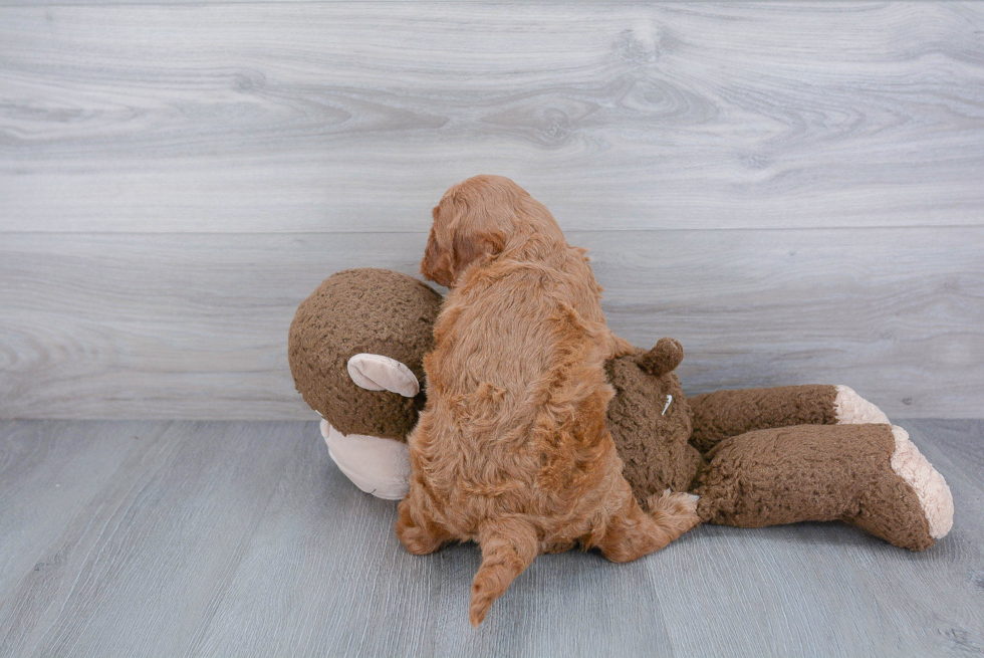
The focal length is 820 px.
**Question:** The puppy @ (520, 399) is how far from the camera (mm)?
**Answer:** 502 mm or so.

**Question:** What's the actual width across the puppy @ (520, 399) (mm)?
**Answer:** Probably around 121 mm.

